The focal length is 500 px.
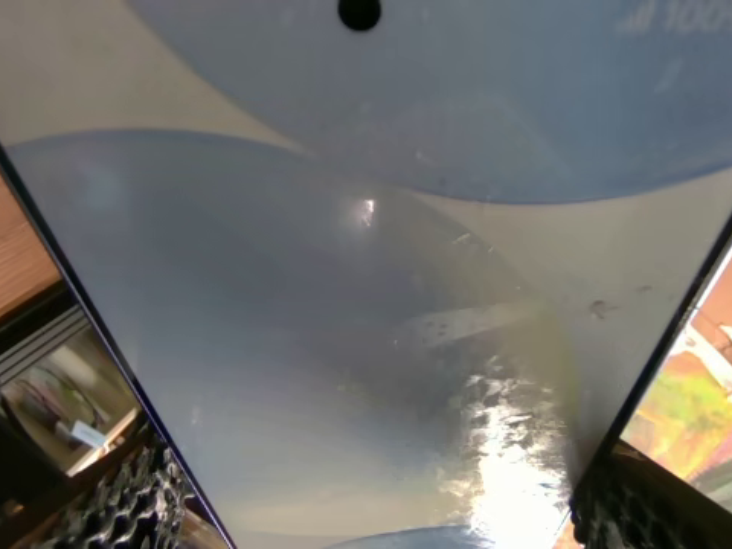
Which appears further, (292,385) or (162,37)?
(292,385)

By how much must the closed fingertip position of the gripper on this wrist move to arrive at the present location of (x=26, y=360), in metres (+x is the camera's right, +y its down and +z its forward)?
(-0.210, 0.019, 0.214)

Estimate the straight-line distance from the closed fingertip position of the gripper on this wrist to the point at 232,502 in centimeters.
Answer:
2.9

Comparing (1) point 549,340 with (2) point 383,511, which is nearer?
(1) point 549,340

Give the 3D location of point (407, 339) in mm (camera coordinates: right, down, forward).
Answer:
(6, 9, 66)

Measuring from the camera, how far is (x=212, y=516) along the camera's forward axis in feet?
0.310

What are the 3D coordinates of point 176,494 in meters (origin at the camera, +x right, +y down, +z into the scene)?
(-0.034, 0.039, 0.089)

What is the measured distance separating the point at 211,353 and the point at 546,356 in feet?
0.153

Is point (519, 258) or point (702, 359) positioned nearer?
point (519, 258)

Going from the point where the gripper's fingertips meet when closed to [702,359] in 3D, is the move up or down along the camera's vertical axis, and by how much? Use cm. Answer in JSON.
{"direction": "down", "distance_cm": 13.2}

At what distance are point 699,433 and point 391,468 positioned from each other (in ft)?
4.068

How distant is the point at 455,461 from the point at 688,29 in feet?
0.216

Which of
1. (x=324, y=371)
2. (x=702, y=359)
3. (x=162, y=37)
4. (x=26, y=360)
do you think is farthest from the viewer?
(x=702, y=359)

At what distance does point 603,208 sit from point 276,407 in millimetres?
53

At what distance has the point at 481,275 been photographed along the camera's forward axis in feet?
0.197

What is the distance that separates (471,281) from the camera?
61mm

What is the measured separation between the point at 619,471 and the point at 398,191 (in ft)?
0.195

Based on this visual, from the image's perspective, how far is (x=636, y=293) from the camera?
5.9 cm

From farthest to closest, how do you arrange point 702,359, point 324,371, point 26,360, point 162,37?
point 702,359 > point 26,360 > point 324,371 > point 162,37

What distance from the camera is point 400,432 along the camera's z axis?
0.252 feet

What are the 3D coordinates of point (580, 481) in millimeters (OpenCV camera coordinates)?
(37, 35, 83)

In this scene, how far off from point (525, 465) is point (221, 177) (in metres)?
0.064

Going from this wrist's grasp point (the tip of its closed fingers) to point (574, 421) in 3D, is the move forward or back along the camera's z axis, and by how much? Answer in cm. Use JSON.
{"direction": "back", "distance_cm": 2.2}

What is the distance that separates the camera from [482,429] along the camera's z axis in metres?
0.075

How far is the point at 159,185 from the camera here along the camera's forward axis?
0.057 m

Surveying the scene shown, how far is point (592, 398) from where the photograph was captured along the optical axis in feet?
0.231

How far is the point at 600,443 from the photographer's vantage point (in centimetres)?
7.7
